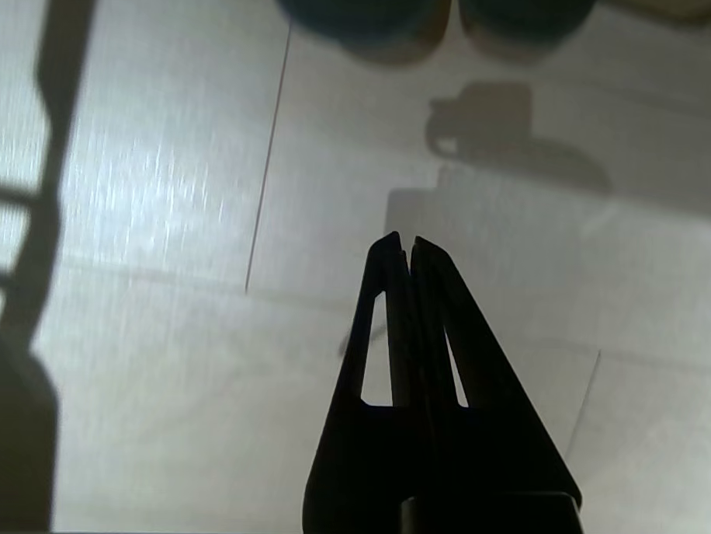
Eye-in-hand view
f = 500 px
farther target (the spot at [250, 22], the spot at [295, 403])	spot at [295, 403]
farther target (the spot at [371, 32], the spot at [686, 445])	spot at [686, 445]
depth reading for the spot at [523, 87] (cm)	33.3
the spot at [666, 144] distance to camera (cm)	34.7
sensor-to-spot at [87, 403] distance (cm)	36.4
